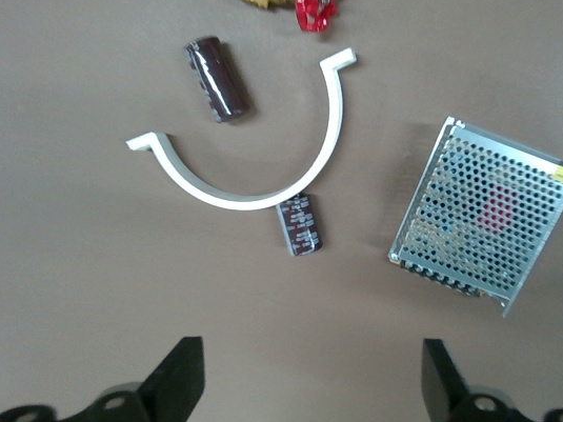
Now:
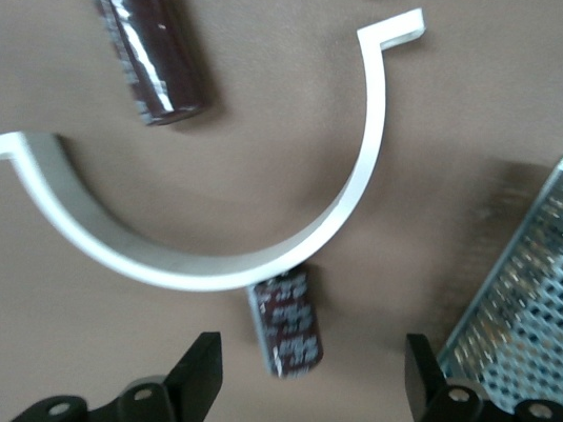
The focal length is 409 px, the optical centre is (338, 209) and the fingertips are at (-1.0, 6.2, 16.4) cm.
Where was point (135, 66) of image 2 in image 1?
[210, 93]
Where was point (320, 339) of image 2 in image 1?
[319, 234]
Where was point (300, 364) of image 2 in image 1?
[308, 246]
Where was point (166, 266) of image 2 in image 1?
[232, 200]
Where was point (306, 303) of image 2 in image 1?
[309, 212]
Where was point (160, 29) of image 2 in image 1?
[222, 73]
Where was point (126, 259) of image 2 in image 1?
[211, 197]
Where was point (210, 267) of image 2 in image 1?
[255, 199]
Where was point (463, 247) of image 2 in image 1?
[398, 176]
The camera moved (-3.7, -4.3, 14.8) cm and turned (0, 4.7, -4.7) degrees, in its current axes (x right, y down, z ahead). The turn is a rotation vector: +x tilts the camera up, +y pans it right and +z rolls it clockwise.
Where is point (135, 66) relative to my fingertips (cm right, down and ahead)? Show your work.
In image 1: (210, 93)
Lens distortion: small
Corrected for the turn = (210, 93) rotated by (0, -4.7, 4.7) degrees = (183, 78)
Shift in x = 183 - 135 = 48 px
Pixels from centre = 183 - 338 = -155 px
Depth = (focal length * move right - pixels from centre * move ahead) / shift = (409 * (-3.7) - (-155) * 14.8) / 48 = (-1513.3 - (-2294)) / 48 = 780.7 / 48 = 16.3 cm
Right of the camera = (x - centre x) * depth / focal length = (135 - 338) * 16.3 / 409 = -8.1 cm
Down from the camera = (y - centre y) * depth / focal length = (66 - 209) * 16.3 / 409 = -5.7 cm
From the fingertips = (right, down, depth) - fingertips = (-8.1, -5.7, 16.3) - (-1.0, 6.2, 16.4) = (-7.1, -11.9, -0.1) cm
Would closing now pinch that exact spot? no
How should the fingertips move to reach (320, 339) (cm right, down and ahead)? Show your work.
In image 1: (319, 234)
Lens distortion: small
Corrected for the turn = (319, 234) rotated by (0, -4.7, 4.7) degrees = (283, 231)
Shift in y = 231 - 339 = -108 px
Pixels from centre = 231 - 209 = 22 px
Depth = (focal length * move down - pixels from centre * move ahead) / shift = (409 * (-4.3) - 22 * 14.8) / (-108) = (-1758.7 - 325.6) / (-108) = -2084.3 / (-108) = 19.3 cm
Right of the camera = (x - centre x) * depth / focal length = (320 - 338) * 19.3 / 409 = -0.8 cm
Down from the camera = (y - centre y) * depth / focal length = (339 - 209) * 19.3 / 409 = 6.1 cm
From the fingertips = (right, down, depth) - fingertips = (-0.8, 6.1, 19.3) - (-1.0, 6.2, 16.4) = (0.2, -0.1, 2.9) cm
Would closing now pinch that exact spot? no
